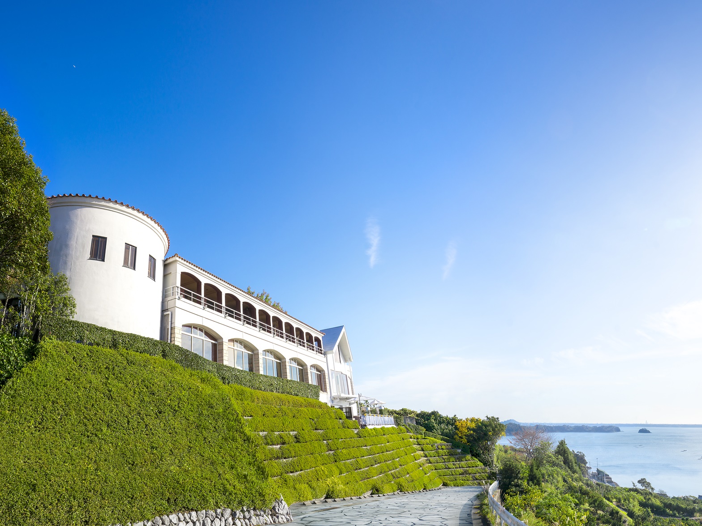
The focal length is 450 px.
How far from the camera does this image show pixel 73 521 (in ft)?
31.4

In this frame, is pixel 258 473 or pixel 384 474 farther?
pixel 384 474

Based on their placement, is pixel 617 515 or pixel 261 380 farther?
pixel 617 515

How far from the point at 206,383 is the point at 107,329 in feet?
13.6

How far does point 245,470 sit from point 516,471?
11.0 meters

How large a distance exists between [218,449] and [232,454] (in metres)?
0.51

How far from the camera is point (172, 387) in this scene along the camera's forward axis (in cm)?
1690

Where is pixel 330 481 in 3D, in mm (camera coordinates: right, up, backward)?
(-696, -9051, -18757)

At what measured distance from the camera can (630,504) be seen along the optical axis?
42.1 meters

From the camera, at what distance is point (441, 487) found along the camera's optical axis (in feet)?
94.5

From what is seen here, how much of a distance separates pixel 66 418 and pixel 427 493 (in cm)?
1891

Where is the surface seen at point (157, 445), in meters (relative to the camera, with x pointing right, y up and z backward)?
(-5.35, -5.21, -13.59)

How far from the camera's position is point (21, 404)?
1214cm

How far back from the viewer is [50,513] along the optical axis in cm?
941

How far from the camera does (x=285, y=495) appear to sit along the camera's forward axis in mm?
15685

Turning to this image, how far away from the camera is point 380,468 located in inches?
938

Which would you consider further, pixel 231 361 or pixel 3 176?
pixel 231 361

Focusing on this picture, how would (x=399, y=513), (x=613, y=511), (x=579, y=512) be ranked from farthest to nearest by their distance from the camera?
(x=613, y=511), (x=399, y=513), (x=579, y=512)

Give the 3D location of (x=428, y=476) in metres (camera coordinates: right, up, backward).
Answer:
(5.09, -13.56, -27.83)

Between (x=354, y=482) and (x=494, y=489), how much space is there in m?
7.06

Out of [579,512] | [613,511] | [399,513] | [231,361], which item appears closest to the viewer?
[579,512]

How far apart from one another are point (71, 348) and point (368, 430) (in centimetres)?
1800

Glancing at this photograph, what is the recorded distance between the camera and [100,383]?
48.8ft
